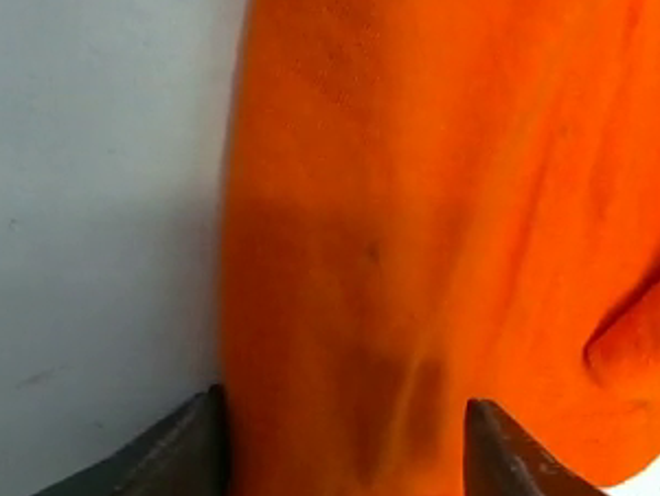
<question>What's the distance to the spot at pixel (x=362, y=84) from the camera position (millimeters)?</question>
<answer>136 mm</answer>
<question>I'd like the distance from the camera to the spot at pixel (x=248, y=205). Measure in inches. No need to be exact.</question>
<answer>5 in</answer>
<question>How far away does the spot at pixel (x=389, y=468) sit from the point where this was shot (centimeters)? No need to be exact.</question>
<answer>16 cm</answer>
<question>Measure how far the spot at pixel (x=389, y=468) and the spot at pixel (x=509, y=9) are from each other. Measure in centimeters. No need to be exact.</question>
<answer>9 cm</answer>
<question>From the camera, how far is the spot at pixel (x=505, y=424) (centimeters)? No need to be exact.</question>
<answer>12 cm</answer>
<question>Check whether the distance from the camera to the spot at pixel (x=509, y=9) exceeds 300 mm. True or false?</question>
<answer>False</answer>
